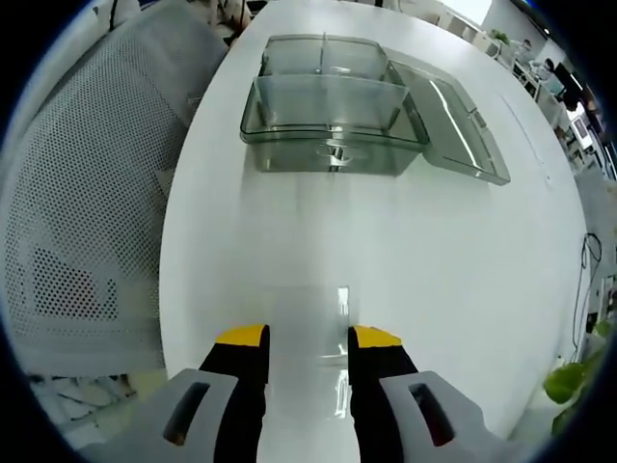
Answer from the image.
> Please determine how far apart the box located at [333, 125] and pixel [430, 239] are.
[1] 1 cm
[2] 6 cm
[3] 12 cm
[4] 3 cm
[3] 12 cm
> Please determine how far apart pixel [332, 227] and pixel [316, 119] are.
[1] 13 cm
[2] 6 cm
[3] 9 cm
[3] 9 cm
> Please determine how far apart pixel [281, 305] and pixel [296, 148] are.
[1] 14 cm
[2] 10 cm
[2] 10 cm
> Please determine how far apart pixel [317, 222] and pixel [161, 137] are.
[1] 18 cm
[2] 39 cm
[1] 18 cm
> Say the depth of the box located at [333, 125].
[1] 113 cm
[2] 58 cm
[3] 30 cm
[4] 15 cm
[4] 15 cm
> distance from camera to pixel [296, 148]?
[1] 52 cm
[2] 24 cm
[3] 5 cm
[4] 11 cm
[4] 11 cm
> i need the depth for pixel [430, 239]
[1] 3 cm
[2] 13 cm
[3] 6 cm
[2] 13 cm
